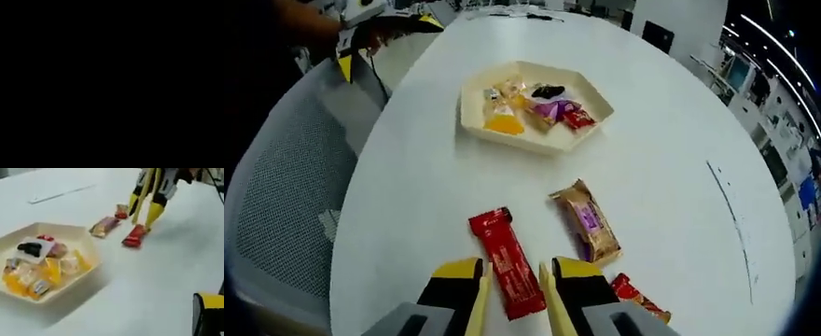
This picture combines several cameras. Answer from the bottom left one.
- farther of the spot at (148, 253) and the spot at (89, 327): The spot at (148, 253)
- the spot at (115, 266) / the spot at (7, 215) distance: 38.0 centimeters
- range to the spot at (7, 215): 47.3 centimeters
- distance from camera to the spot at (115, 266): 32.1 centimeters
